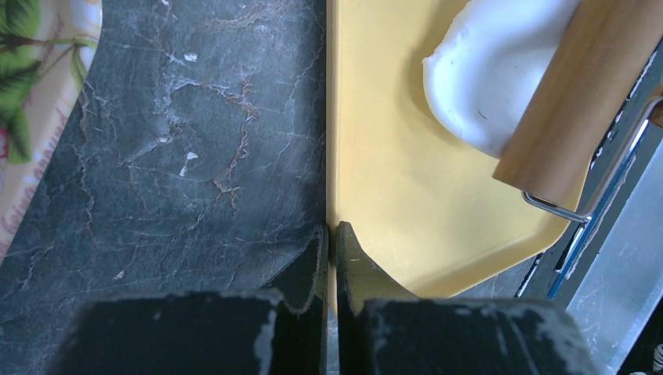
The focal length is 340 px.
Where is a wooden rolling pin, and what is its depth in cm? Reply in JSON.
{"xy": [613, 34], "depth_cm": 11.5}
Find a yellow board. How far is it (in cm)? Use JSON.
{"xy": [447, 226], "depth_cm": 19.8}
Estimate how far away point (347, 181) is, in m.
0.148
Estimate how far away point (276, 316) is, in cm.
3.5
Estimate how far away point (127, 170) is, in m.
0.105
